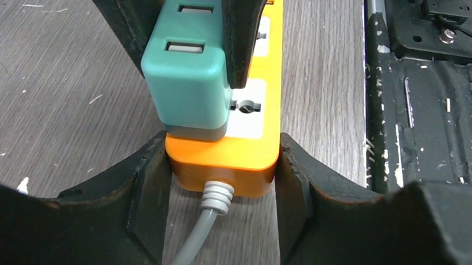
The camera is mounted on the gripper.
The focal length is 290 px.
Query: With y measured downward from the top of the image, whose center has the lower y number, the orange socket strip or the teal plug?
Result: The teal plug
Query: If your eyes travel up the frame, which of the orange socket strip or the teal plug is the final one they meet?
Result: The teal plug
